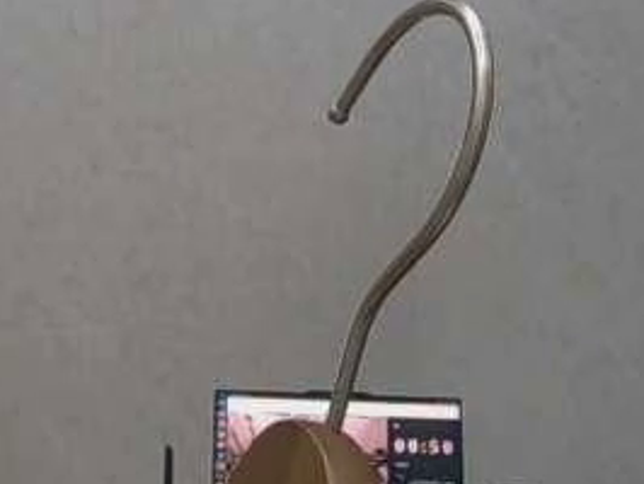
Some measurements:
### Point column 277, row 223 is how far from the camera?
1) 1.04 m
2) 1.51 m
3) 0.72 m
2

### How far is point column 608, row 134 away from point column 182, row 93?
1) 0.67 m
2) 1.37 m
1

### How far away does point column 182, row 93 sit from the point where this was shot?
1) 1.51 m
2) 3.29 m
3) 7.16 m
1

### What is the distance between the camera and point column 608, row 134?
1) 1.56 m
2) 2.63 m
1

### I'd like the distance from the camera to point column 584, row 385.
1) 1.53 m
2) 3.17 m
1

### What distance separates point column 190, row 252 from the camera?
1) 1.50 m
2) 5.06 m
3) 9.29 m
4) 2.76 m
1

